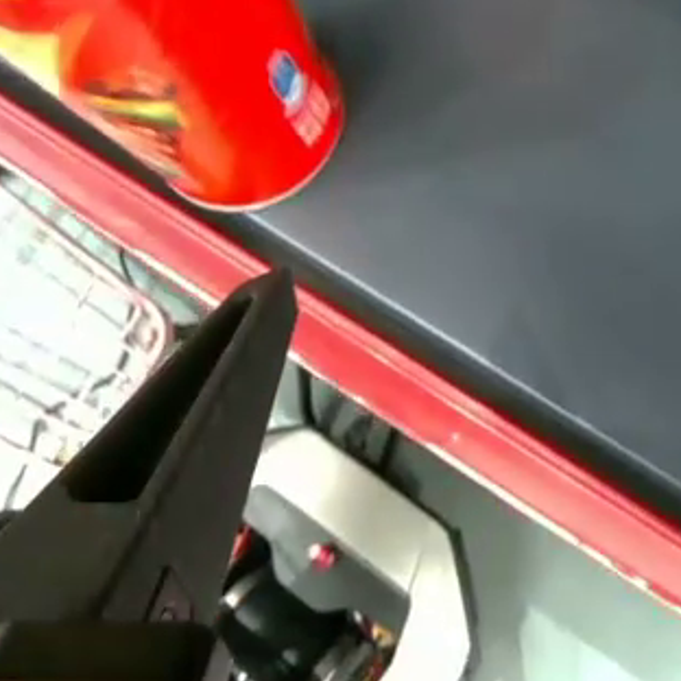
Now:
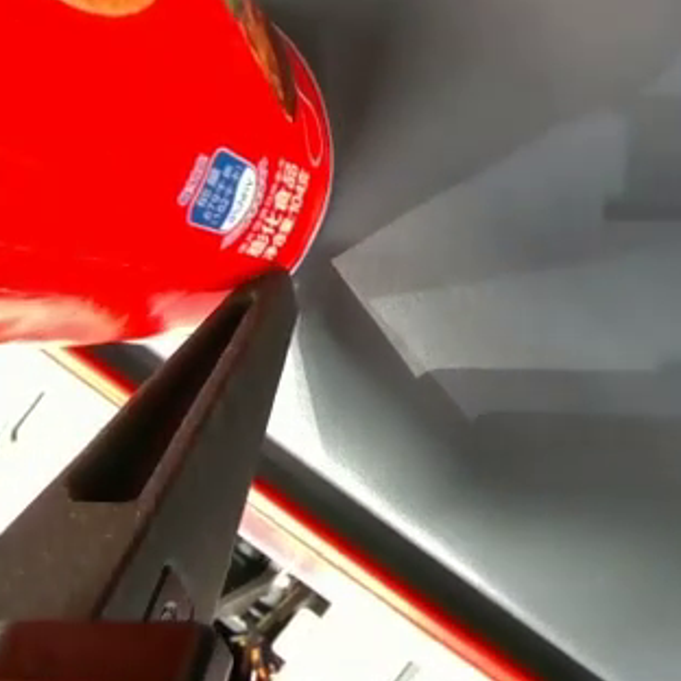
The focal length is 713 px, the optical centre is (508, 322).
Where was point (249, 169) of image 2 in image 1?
[299, 73]
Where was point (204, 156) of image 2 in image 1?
[277, 50]
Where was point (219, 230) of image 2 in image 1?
[284, 100]
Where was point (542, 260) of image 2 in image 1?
[461, 135]
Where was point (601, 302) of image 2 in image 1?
[495, 154]
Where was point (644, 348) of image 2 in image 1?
[522, 175]
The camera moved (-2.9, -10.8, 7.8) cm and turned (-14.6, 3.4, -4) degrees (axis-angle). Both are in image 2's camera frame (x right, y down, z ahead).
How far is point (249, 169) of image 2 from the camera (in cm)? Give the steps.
Match in image 1: (299, 73)
Lens distortion: small
Corrected for the turn = (299, 73) rotated by (14.6, -3.4, 4) degrees = (247, -183)
Disparity in y = -183 − 169 = -352 px
Pixels from centre = -183 − 322 = -505 px
Depth = (focal length × move down − pixels from centre × move ahead) ÷ disparity = (713 × (-10.8) − (-505) × 7.8) ÷ (-352) = (-7700.4 − (-3939)) ÷ (-352) = -3761.4 ÷ (-352) = 10.7 cm
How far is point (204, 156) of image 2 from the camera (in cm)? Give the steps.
Match in image 1: (277, 50)
Lens distortion: small
Corrected for the turn = (277, 50) rotated by (14.6, -3.4, 4) degrees = (220, -217)
Disparity in y = -217 − 156 = -373 px
Pixels from centre = -217 − 322 = -539 px
Depth = (focal length × move down − pixels from centre × move ahead) ÷ disparity = (713 × (-10.8) − (-539) × 7.8) ÷ (-373) = (-7700.4 − (-4204.2)) ÷ (-373) = -3496.2 ÷ (-373) = 9.4 cm
